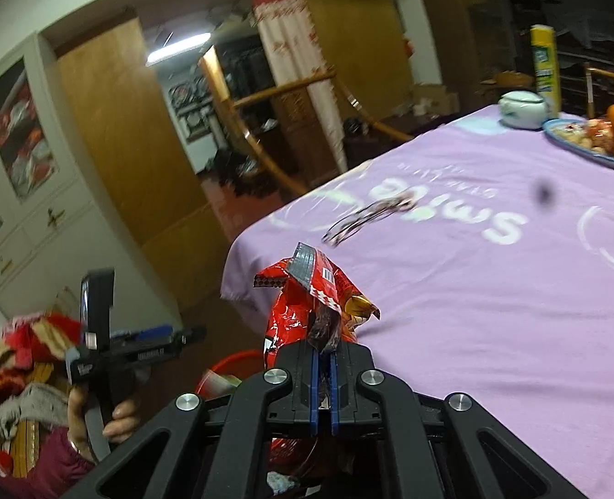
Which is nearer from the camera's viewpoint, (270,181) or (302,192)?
(302,192)

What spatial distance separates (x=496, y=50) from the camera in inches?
75.29

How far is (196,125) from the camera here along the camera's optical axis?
184.30 inches

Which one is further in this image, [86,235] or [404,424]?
[86,235]

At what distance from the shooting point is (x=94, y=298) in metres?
0.216

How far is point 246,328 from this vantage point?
137.9cm

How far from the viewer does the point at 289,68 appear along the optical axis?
5.199 ft

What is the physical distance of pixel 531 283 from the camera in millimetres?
209

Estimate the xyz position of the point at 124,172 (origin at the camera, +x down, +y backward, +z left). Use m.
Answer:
(-0.428, -1.302, 1.023)

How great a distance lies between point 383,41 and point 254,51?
2.169 metres

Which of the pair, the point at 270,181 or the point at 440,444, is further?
the point at 270,181

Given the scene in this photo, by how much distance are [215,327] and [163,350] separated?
1289 millimetres

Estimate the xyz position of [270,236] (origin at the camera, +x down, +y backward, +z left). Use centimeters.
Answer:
(-1.8, -39.9, 5.1)

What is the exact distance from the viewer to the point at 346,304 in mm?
128

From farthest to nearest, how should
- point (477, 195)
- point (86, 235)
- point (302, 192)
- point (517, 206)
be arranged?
point (86, 235) > point (302, 192) > point (477, 195) > point (517, 206)

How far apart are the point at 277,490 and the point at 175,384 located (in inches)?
43.78

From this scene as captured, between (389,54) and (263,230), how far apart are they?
8.021 feet

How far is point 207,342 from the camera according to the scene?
1.349 m

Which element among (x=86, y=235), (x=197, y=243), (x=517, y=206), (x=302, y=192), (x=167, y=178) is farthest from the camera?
(x=197, y=243)

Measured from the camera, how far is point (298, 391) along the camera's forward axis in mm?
80

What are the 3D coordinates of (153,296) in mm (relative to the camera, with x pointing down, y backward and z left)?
(232, -1270, 781)

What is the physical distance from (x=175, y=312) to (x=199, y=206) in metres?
0.648

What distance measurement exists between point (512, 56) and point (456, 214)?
3593 millimetres
